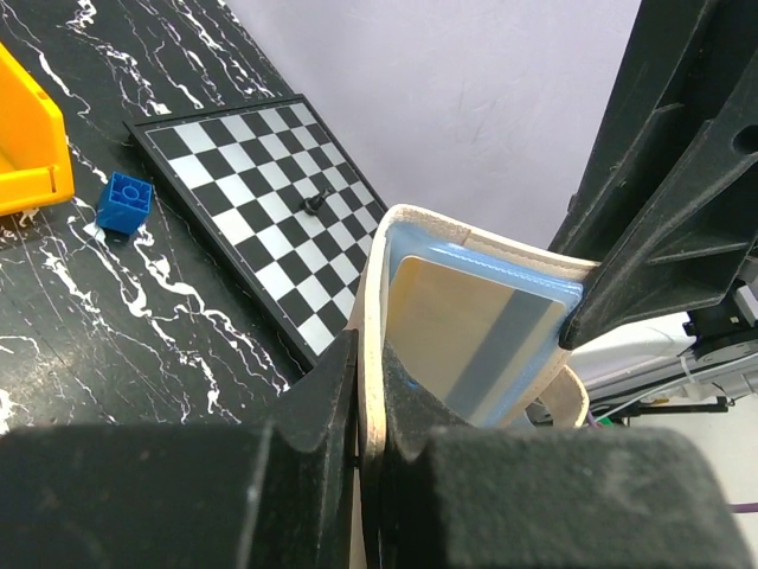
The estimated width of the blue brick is 3.9 centimeters.
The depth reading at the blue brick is 39.1 centimeters.
